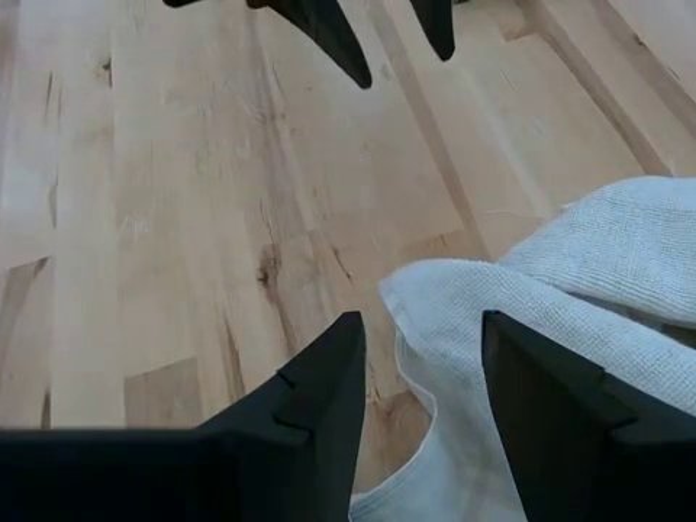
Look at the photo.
The range from the camera to point [470, 485] is 22 cm.
The distance separating point [348, 395] and point [470, 485] is roughly 18 cm.
The photo places point [348, 395] at a depth of 8 cm.
Of point [41, 122] and point [174, 257], the shallower in depth is point [174, 257].
In camera coordinates, point [445, 325] has a depth of 20 cm.
Comparing how far point [50, 100] and point [688, 239] are from the camera, the farther is point [50, 100].
